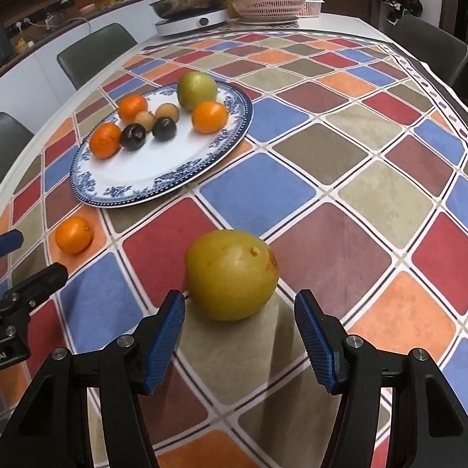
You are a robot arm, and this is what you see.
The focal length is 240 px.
| the pear located at <232, 274> distance from lens | 4.2 in |
| the pear located at <232, 274> aperture needed | 1.8 in |
